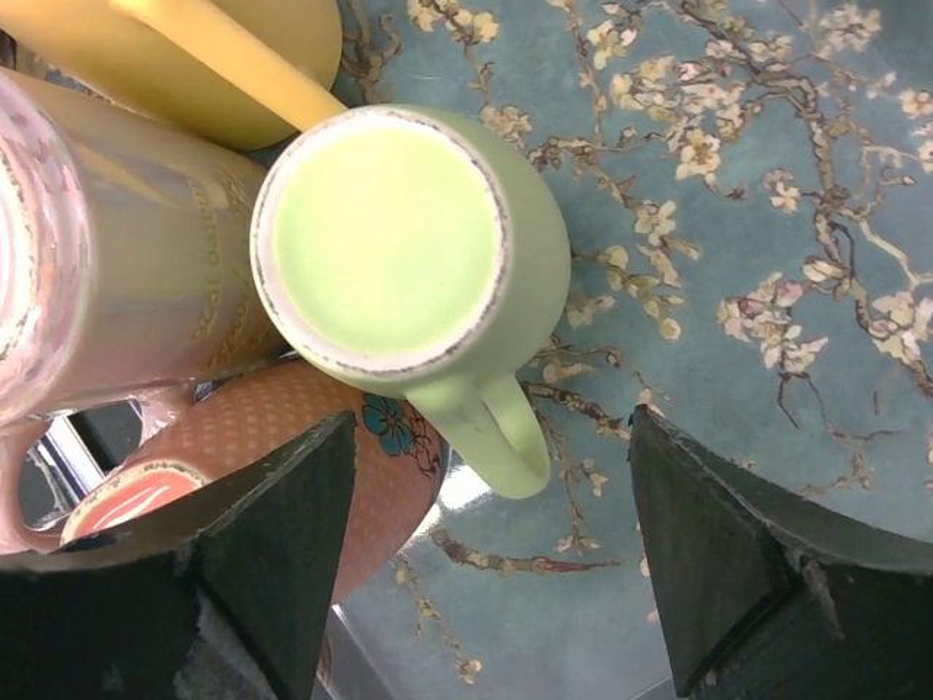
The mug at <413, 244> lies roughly 5 centimetres from the fingertips.
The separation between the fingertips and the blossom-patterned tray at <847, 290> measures 15 centimetres.
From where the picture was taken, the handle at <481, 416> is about 15 centimetres away.
